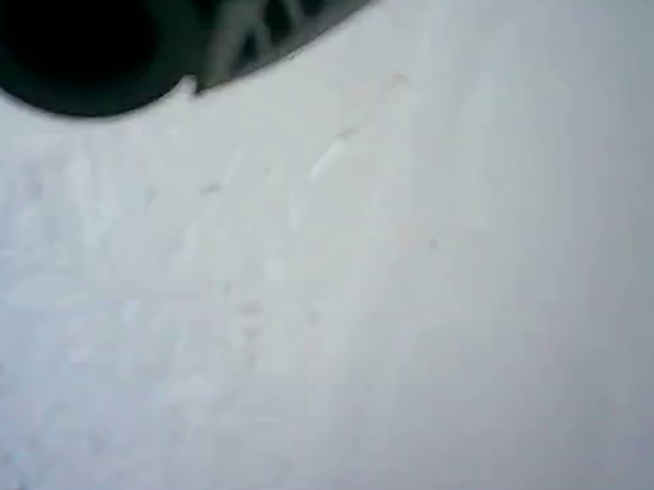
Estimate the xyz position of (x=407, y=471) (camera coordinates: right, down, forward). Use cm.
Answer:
(3.8, 10.8, 27.6)

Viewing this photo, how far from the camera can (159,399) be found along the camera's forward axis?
0.916 feet

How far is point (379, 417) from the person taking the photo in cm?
27.6

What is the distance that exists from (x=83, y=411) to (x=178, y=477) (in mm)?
54

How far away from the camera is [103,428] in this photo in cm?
28.0

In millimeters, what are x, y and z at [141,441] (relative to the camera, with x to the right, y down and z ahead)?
(-87, 92, 280)

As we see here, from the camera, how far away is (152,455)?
28.0 cm

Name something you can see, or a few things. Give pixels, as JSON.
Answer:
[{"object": "black sleeve", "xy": [72, 25]}]

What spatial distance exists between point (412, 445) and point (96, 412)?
14.9cm

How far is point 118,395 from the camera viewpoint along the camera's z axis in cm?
28.0

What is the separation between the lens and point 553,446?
274mm

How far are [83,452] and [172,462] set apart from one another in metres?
0.041

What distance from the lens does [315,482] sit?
10.92 inches

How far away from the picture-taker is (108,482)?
0.919 feet

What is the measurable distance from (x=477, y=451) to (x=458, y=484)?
0.018m
